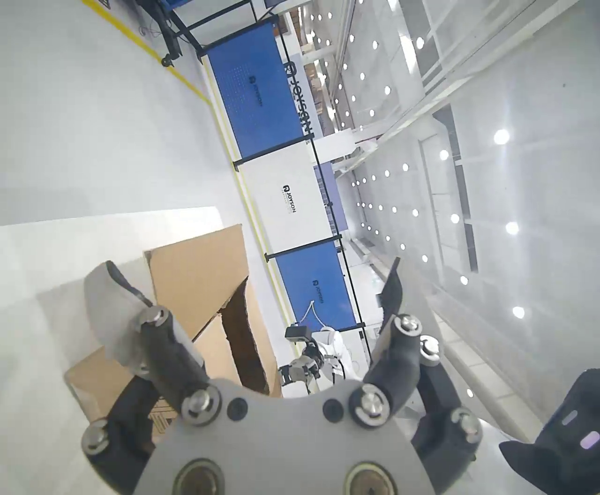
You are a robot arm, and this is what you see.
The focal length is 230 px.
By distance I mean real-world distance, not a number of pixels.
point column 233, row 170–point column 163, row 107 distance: 1.30 meters
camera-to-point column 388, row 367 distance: 0.07 meters
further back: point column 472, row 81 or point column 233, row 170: point column 472, row 81
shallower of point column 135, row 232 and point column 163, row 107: point column 135, row 232
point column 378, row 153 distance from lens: 6.51 meters
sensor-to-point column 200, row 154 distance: 2.27 meters
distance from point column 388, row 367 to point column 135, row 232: 0.49 meters
